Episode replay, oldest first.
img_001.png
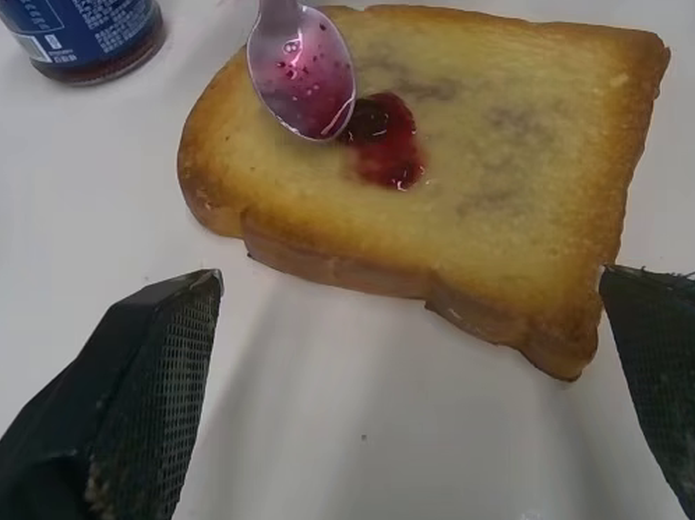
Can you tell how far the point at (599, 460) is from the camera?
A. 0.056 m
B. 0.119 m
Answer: B.
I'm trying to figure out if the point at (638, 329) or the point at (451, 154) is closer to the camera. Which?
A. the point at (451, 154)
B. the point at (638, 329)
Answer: B.
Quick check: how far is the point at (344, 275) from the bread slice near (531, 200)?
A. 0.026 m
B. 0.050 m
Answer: B.
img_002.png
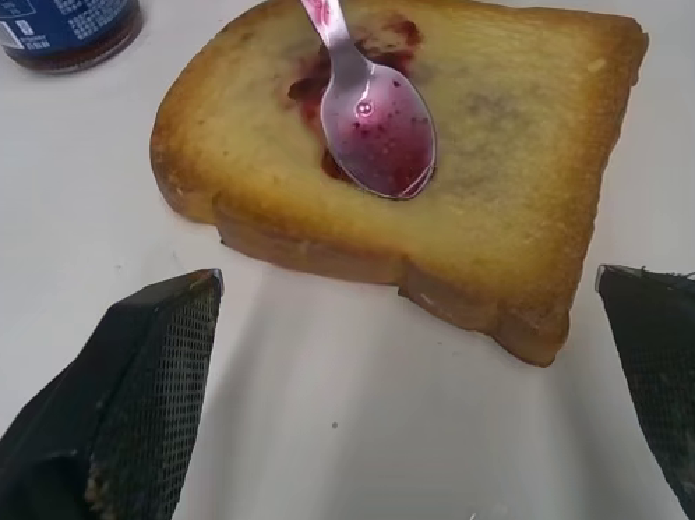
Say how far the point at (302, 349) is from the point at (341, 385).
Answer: 0.014 m
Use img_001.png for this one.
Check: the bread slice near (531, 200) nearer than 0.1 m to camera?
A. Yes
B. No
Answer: B.
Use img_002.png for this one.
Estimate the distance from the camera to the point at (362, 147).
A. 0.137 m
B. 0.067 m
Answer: A.
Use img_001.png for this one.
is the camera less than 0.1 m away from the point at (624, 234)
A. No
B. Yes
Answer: A.
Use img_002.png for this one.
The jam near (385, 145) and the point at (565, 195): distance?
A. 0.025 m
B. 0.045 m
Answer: B.
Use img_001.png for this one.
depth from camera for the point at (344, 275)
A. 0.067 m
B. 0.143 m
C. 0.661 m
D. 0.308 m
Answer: B.
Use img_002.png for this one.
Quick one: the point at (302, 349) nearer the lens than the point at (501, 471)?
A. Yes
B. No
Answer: B.
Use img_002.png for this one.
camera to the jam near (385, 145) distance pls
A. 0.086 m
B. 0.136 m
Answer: B.
